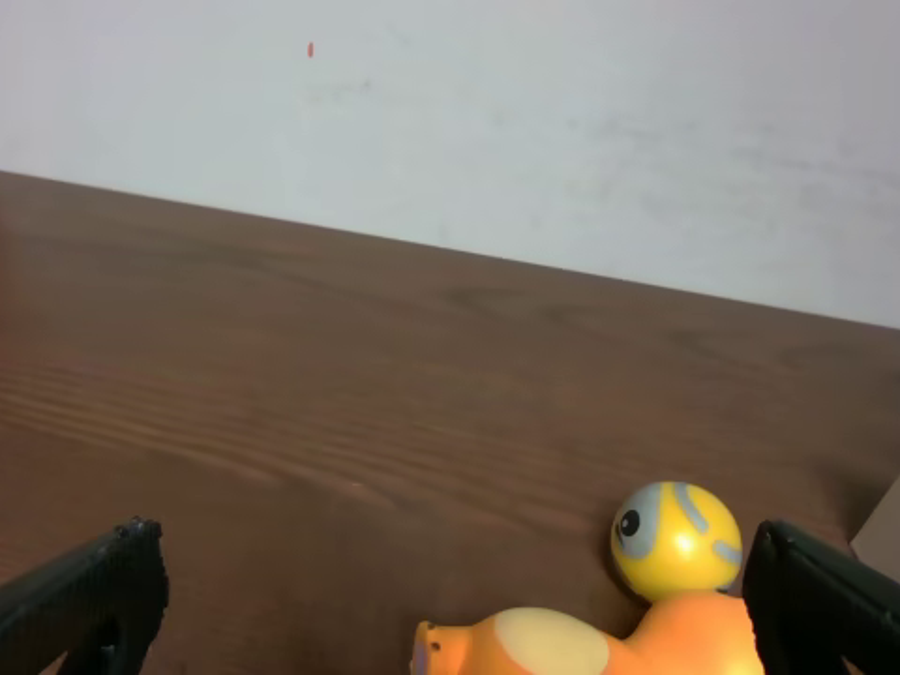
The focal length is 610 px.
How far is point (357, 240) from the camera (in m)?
0.612
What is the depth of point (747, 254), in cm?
58.2
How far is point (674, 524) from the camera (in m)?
0.266
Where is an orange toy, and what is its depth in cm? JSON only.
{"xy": [666, 636], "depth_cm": 21.8}
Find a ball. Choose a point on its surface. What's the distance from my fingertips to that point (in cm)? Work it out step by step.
Where the fingertips would meet: at (440, 555), depth ~ 9.5 cm
Ball: at (675, 537), depth ~ 26.3 cm
Ahead = object depth - fingertip depth = 26.3 - 9.5 = 16.8 cm
Right of the fingertips ~ 10.0 cm
Down from the fingertips ~ 5.2 cm
Straight-line distance = sqrt(ahead**2 + right**2 + down**2) = sqrt(16.8**2 + 10.0**2 + 5.2**2) = 20.2 cm
